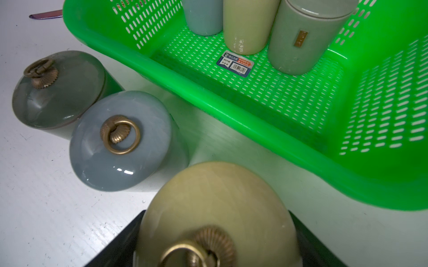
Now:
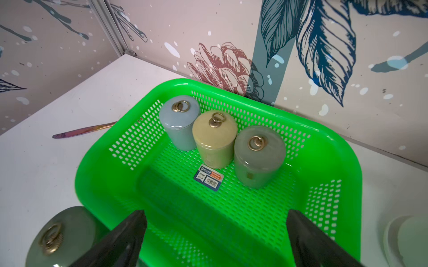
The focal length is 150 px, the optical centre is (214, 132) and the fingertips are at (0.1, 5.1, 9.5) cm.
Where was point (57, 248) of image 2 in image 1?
[50, 84]
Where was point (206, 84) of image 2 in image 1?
out of view
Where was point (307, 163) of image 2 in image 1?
[365, 42]
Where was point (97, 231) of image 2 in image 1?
[106, 85]
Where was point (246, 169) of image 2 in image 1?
[301, 21]
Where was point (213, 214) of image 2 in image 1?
[242, 99]
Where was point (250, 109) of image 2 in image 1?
out of view
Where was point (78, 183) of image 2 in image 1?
[68, 16]
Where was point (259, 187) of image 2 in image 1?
[298, 73]
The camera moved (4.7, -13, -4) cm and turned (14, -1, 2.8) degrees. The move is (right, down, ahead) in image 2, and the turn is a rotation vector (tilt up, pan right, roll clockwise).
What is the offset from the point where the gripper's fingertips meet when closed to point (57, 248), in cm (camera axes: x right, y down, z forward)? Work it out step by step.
Same point in image 1: (50, 84)
Lens distortion: small, but non-square pixels can throw off triangulation
Depth by eye ≈ 17.6 cm
Right of the camera ≈ -18.4 cm
Down from the camera ≈ 12.8 cm
Offset = (right, down, depth) − fingertips = (-18.4, 12.8, 17.6) − (0.1, 5.1, 9.5) = (-18.5, 7.7, 8.1) cm
Would the fingertips close on that exact spot? no
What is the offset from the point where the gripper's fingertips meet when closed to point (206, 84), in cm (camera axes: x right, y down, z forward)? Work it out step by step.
Same point in image 1: out of view, so can't triangulate
Depth by eye ≈ 31.8 cm
Right of the camera ≈ -1.7 cm
Down from the camera ≈ -9.3 cm
Offset = (right, down, depth) − fingertips = (-1.7, -9.3, 31.8) − (0.1, 5.1, 9.5) = (-1.8, -14.4, 22.3) cm
Would the fingertips close on that exact spot? no
